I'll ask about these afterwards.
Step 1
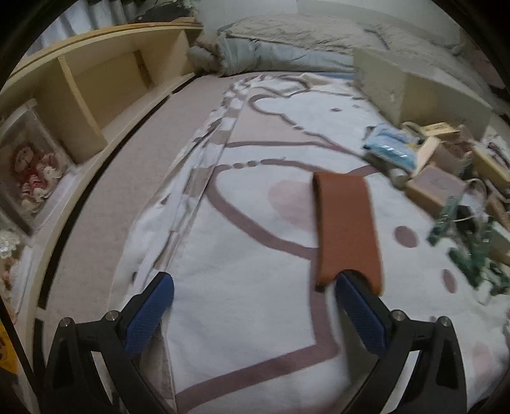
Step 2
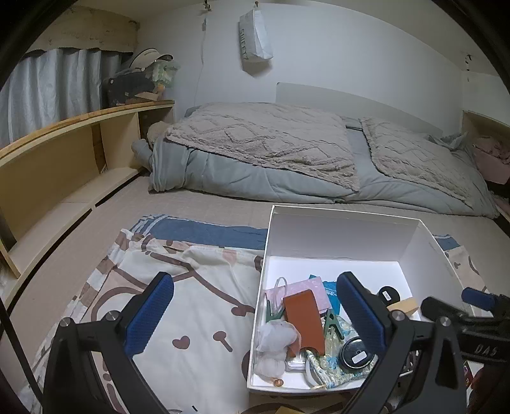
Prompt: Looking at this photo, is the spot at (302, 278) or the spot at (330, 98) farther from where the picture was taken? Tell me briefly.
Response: The spot at (330, 98) is deeper.

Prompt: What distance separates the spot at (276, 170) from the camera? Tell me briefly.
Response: Maybe 61.0cm.

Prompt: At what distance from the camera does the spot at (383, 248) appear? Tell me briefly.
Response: 33.1cm.

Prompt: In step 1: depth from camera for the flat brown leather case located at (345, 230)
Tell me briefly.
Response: I'd say 12.4cm.

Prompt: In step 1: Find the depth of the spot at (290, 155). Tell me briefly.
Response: Estimated at 19.3cm.

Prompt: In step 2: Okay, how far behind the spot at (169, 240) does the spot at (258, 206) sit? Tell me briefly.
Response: About 20.7cm further away.

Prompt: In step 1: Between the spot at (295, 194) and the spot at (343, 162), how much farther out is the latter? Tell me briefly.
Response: The spot at (343, 162) is 2.9cm farther back.

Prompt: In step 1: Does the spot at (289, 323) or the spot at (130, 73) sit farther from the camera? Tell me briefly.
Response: The spot at (130, 73) sits farther back.

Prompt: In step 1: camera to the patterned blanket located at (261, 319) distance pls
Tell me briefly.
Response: Close to 9.7cm.

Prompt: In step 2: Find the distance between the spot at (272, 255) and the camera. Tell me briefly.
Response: The spot at (272, 255) sits about 37.5cm away.

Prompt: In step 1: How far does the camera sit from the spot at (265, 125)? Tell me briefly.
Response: The depth is 24.2cm.

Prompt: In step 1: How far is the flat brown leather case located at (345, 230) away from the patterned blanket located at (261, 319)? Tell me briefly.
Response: I'd say 8.0cm.

